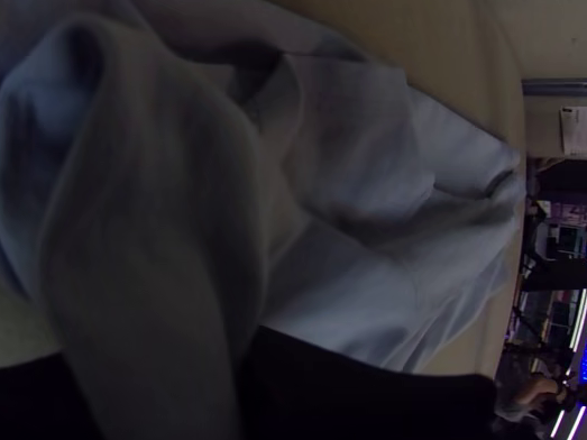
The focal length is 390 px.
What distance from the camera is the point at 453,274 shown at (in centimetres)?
22.8

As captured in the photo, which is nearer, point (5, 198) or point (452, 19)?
point (5, 198)

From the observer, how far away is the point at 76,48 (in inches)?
2.60

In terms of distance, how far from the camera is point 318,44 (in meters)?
0.132

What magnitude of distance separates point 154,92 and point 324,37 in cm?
8.4

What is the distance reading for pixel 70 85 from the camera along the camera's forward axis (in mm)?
67

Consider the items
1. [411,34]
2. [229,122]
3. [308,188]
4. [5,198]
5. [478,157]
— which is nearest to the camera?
[5,198]

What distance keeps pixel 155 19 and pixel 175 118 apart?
0.034 metres

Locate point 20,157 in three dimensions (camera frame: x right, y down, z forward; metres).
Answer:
(-0.056, -0.013, 0.065)

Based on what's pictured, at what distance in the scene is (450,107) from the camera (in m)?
0.283

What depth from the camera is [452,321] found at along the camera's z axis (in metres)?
0.284

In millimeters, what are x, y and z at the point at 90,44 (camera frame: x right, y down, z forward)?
(-40, -37, 66)

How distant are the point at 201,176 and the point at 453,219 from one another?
20.2cm

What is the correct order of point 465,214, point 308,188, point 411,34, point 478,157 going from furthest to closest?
point 478,157
point 465,214
point 411,34
point 308,188

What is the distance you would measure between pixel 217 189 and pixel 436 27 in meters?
0.263

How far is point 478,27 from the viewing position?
1.265ft

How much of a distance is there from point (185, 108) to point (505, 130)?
0.547 metres

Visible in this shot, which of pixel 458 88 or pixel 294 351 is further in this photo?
pixel 458 88

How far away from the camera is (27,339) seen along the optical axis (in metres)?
0.078

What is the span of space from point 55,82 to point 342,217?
0.107m

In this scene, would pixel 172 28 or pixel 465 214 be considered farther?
pixel 465 214

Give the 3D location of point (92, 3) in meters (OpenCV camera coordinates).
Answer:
(-0.043, -0.051, 0.070)

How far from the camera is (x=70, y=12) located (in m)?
0.067
